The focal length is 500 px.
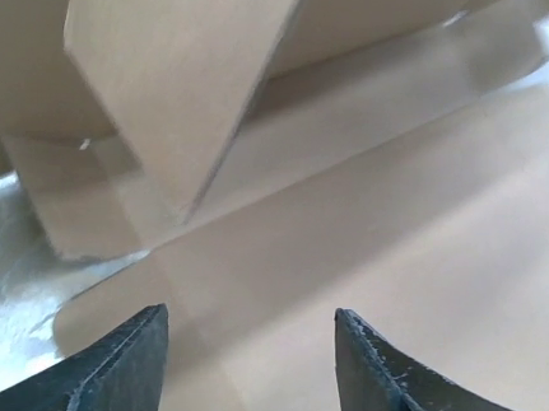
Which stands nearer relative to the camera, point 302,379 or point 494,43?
point 302,379

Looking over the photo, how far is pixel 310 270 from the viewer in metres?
0.252

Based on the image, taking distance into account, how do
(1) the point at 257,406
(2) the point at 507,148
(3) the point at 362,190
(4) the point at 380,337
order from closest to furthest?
(4) the point at 380,337
(1) the point at 257,406
(3) the point at 362,190
(2) the point at 507,148

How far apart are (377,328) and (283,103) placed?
0.139 meters

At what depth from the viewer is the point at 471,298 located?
0.275 m

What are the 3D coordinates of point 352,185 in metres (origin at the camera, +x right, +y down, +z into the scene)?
(0.044, -0.011, 0.285)

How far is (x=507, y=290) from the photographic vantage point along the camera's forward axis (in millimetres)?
285

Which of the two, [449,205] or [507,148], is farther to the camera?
[507,148]

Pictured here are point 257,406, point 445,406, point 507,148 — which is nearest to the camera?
point 445,406

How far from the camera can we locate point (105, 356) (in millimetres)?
101

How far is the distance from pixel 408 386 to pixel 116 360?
0.057m

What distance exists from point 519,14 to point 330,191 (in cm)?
21.9

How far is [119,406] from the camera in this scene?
0.098 metres

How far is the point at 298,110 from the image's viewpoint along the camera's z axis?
0.973 feet

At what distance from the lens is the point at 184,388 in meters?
0.209

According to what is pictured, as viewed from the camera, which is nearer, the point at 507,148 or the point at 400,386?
the point at 400,386

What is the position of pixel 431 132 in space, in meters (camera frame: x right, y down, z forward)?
(0.101, -0.046, 0.322)

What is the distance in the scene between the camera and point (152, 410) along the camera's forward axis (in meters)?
0.124

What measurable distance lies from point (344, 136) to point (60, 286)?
6.95 inches

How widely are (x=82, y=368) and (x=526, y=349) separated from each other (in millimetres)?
257

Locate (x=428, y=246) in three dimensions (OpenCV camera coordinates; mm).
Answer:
(88, 23, 282)

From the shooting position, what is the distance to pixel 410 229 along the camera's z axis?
0.283 meters

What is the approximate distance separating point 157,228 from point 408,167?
156 mm
